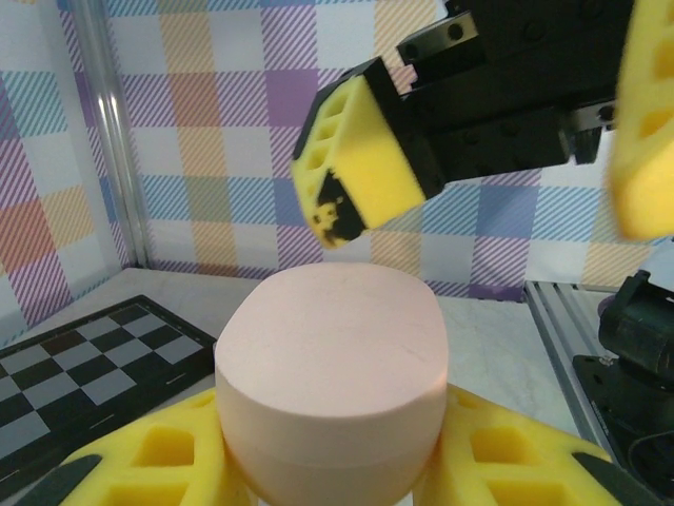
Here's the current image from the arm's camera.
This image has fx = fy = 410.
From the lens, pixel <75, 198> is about seventy centimetres away.
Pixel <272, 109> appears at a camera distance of sixty-nine centimetres.
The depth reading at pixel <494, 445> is seven centimetres.
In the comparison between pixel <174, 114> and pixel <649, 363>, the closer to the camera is pixel <649, 363>.
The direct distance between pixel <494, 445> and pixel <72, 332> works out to fifty-six centimetres.
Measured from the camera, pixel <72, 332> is fifty-one centimetres away.
